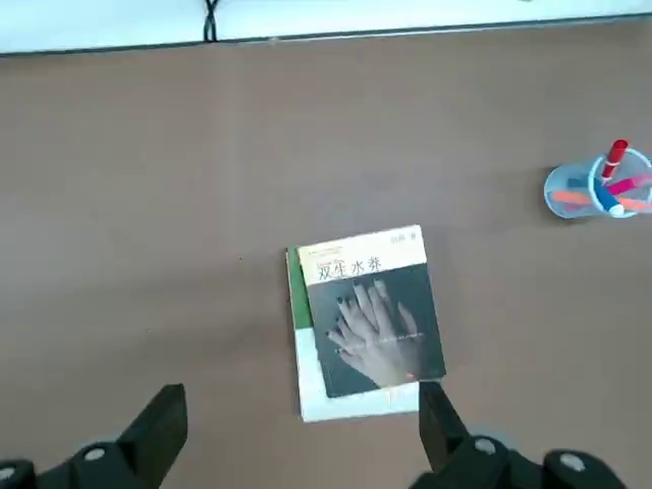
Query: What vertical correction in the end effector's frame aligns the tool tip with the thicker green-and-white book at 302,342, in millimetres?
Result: 121 mm down
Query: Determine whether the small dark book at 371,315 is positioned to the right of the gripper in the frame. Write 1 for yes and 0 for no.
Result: 1
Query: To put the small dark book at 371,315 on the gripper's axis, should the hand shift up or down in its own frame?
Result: down
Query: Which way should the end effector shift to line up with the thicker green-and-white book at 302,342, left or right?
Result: left
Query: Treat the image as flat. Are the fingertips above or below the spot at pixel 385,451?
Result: above
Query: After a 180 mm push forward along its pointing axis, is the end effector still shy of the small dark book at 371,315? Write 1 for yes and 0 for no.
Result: 1
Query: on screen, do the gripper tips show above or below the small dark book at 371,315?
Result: below
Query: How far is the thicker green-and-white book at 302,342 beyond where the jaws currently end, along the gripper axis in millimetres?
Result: 373 mm
